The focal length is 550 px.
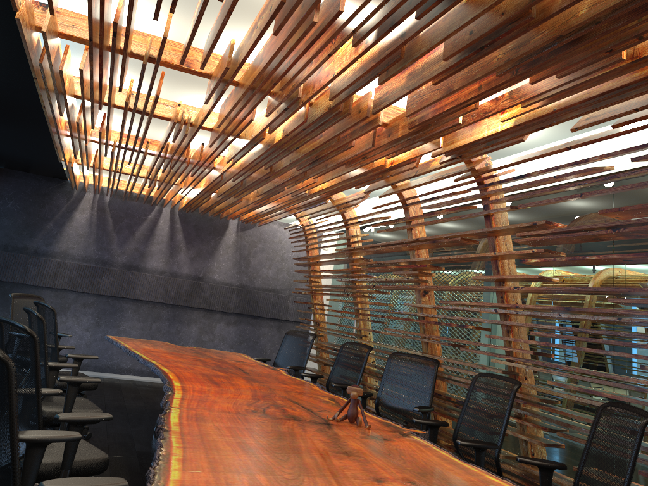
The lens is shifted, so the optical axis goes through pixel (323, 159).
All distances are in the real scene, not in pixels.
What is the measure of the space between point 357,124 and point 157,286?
255 inches

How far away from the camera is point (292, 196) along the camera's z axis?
7.31 meters

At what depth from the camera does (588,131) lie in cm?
547

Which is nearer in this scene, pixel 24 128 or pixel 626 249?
pixel 626 249

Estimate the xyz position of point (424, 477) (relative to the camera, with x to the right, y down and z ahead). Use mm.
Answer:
(471, 1484, 2591)

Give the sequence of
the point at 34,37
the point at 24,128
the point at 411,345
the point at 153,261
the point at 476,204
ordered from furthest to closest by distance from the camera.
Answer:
the point at 153,261, the point at 411,345, the point at 476,204, the point at 24,128, the point at 34,37

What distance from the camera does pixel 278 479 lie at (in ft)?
7.32

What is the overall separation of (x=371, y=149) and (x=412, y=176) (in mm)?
731

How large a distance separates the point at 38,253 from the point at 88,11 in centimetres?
729

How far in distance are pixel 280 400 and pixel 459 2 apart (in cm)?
318

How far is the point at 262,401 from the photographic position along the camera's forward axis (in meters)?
4.02

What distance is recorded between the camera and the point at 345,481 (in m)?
2.35

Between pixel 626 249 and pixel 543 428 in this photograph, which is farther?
pixel 626 249

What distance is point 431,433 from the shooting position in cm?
427

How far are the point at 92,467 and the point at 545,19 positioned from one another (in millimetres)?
3214

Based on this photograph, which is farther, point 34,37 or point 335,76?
point 34,37

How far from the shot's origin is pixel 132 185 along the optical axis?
8.36m

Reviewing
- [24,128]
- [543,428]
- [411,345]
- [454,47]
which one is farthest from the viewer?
[411,345]

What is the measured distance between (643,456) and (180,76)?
4.86m

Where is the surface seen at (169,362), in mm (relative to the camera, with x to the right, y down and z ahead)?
(-1538, 2013, 5516)

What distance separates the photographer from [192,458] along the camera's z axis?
7.73 feet

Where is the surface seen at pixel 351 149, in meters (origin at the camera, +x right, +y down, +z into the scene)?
(0.26, -0.10, 5.15)

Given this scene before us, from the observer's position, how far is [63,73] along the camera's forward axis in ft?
13.5
